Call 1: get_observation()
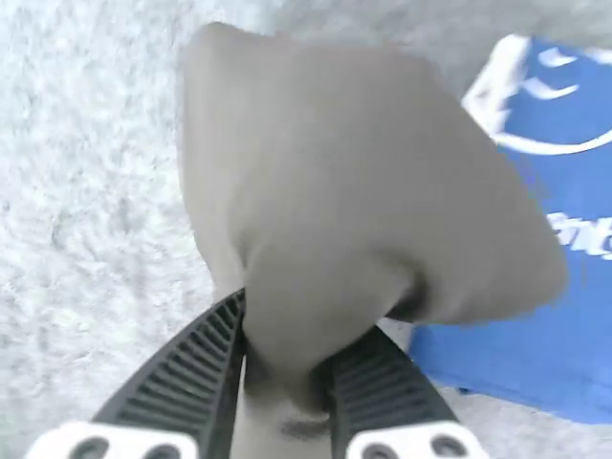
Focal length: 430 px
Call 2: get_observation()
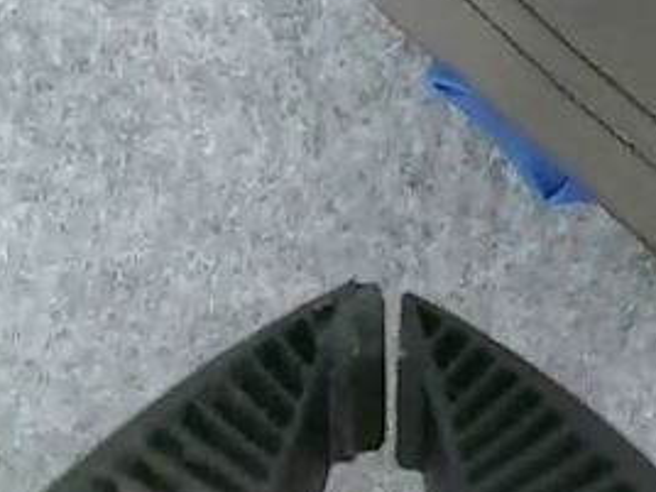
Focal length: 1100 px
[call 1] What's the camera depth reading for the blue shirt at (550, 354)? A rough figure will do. 205 millimeters
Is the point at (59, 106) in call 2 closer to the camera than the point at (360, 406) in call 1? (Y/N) N
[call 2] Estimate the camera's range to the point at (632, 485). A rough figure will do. 98 millimeters
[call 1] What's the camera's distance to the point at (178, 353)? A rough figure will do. 98 millimeters
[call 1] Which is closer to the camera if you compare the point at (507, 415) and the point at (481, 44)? the point at (481, 44)
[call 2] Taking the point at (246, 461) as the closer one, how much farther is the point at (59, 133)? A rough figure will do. 152 millimeters
